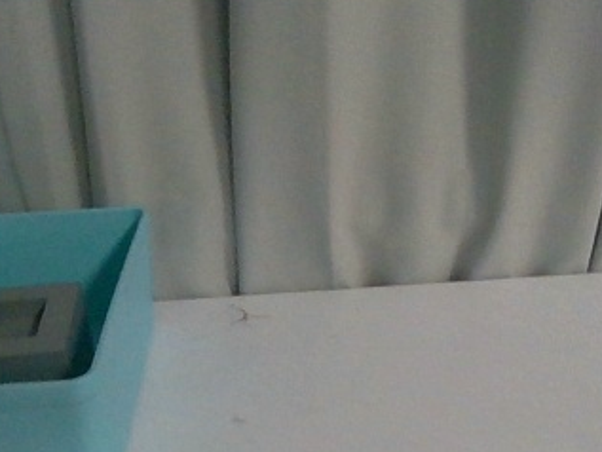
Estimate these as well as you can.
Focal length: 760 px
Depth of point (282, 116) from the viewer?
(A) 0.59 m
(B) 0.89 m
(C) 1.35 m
A
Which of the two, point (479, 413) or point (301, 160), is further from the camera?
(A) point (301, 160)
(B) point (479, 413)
A
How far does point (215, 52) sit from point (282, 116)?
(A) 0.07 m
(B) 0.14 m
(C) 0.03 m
A
